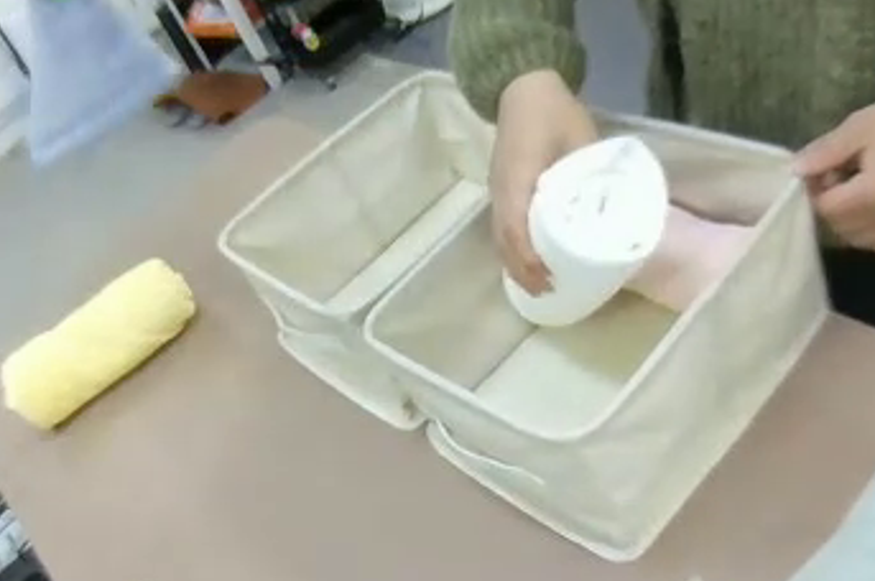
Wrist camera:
the yellow roll at (67, 365), width
Give it in inches. No need to be exact. Roughly 3 inches
How long is the yellow roll at (67, 365) physically in inches? No need to be exact. Roughly 9 inches
